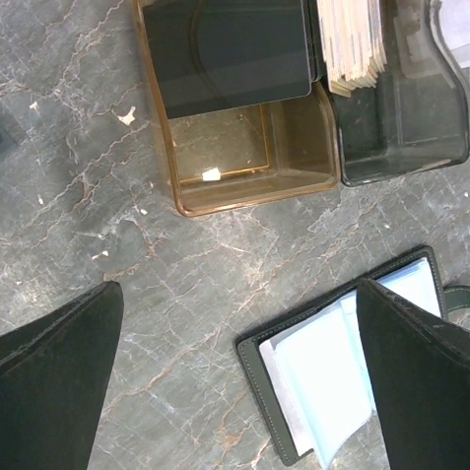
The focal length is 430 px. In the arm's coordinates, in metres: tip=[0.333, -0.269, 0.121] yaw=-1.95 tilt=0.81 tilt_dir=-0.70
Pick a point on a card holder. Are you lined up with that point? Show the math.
Card holder: at (455, 298)
Going straight down, the gripper lands at: (181, 247)
Error right in the picture ~ 0.208 m
Error up in the picture ~ -0.050 m
Picture right, in the arm's axes = (cos(yaw), sin(yaw)) = (cos(-1.95), sin(-1.95)) = (-0.370, -0.929)
Picture up, in the arm's axes = (-sin(yaw), cos(yaw)) = (0.929, -0.370)
Move = error right * picture right + error up * picture up = 0.208 * (-0.370, -0.929) + (-0.050) * (0.929, -0.370) = (-0.123, -0.175) m
Target = tip + move = (0.333, -0.269) + (-0.123, -0.175) = (0.210, -0.444) m
Distance to move = sqrt((-0.123)**2 + (-0.175)**2) = 0.214 m
Lined up (within 0.02 m)? 0.214 >= 0.02, so no
